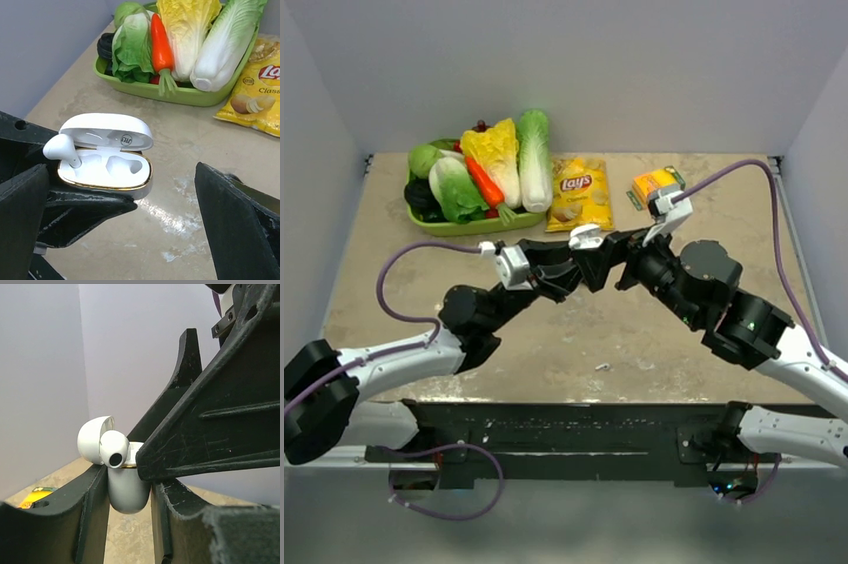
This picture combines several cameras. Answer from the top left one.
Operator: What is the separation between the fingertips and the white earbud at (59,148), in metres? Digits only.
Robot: 0.036
